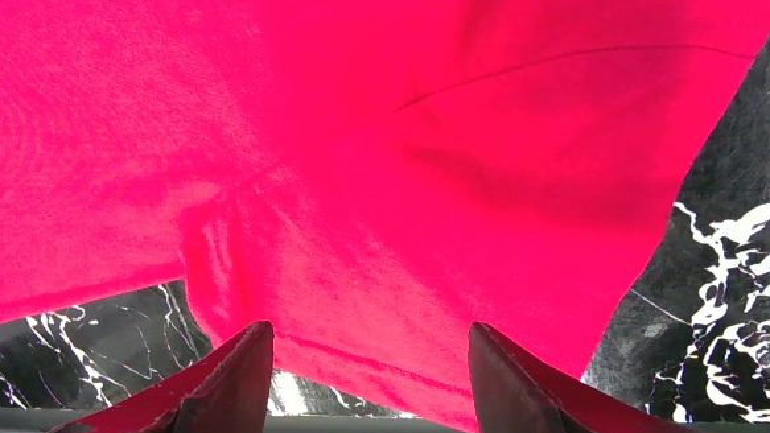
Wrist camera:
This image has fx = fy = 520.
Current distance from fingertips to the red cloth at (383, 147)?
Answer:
7.4 centimeters
